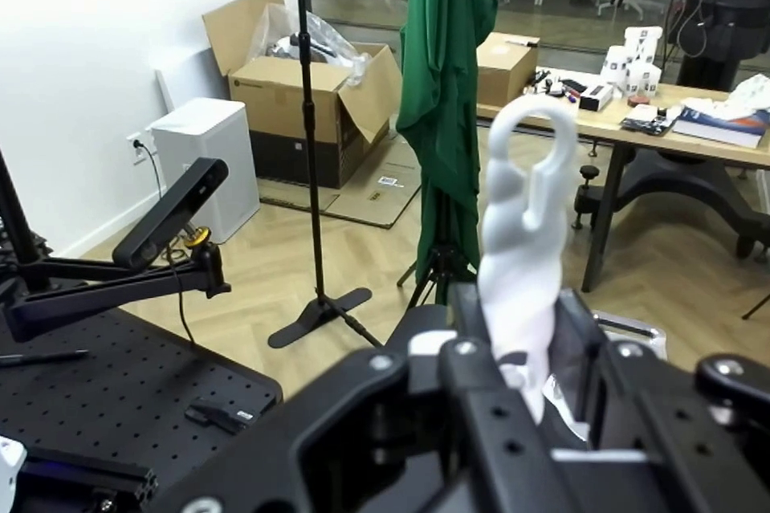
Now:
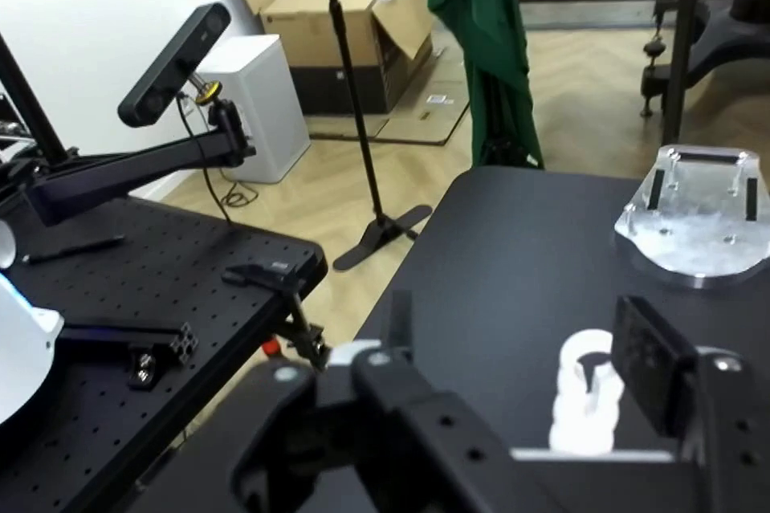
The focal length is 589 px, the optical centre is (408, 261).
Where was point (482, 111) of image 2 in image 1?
[432, 220]
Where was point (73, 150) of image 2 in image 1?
[42, 245]
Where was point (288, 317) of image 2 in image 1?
hidden
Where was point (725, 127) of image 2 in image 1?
[643, 251]
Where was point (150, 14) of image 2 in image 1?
[118, 65]
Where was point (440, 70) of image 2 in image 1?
[394, 152]
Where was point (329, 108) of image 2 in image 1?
[283, 175]
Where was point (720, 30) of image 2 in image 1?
[648, 162]
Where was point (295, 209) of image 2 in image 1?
[236, 275]
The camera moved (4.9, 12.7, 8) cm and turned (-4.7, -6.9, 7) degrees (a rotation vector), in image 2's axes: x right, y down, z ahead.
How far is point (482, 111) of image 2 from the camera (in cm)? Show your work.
Match in image 1: (432, 220)
Lens distortion: small
Corrected for the turn = (432, 220) rotated by (4.7, 6.9, -7) degrees = (496, 163)
Disparity in y = 163 - 111 = 52 px
Pixels from centre = 163 - 261 = -98 px
Depth = (focal length * move down - pixels from centre * move ahead) / disparity = (589 * 12.7 - (-98) * 8) / 52 = (7480.3 - (-784)) / 52 = 8264.3 / 52 = 158.9 cm
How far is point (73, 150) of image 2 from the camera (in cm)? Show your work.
Match in image 1: (42, 245)
Lens distortion: small
Corrected for the turn = (42, 245) rotated by (4.7, 6.9, -7) degrees = (131, 237)
Disparity in y = 237 - 150 = 87 px
Pixels from centre = 237 - 261 = -24 px
Depth = (focal length * move down - pixels from centre * move ahead) / disparity = (589 * 12.7 - (-24) * 8) / 87 = (7480.3 - (-192)) / 87 = 7672.3 / 87 = 88.2 cm
